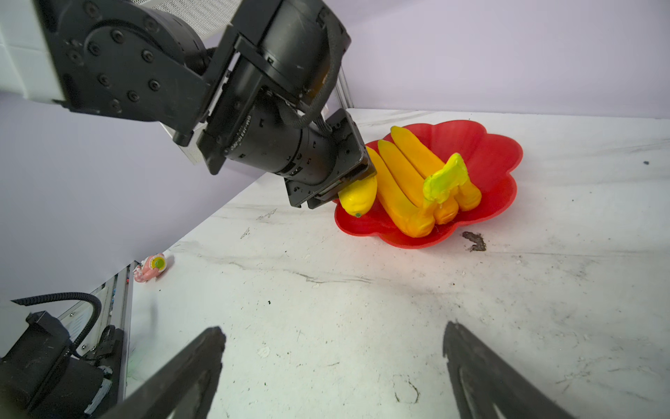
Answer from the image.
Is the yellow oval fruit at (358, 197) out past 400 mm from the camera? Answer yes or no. No
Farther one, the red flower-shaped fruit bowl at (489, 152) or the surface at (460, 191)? The red flower-shaped fruit bowl at (489, 152)
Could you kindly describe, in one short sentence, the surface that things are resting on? They are resting on a white, marble-patterned surface with grey veins.
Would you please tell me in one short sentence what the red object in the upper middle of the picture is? It is a red bowl with a scalloped, flower-like rim.
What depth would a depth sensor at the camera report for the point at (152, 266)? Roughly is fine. 468 mm
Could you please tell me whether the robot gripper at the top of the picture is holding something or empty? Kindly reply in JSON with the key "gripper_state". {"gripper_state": "holding something"}
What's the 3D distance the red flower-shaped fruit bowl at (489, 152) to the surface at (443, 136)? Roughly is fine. 82 mm
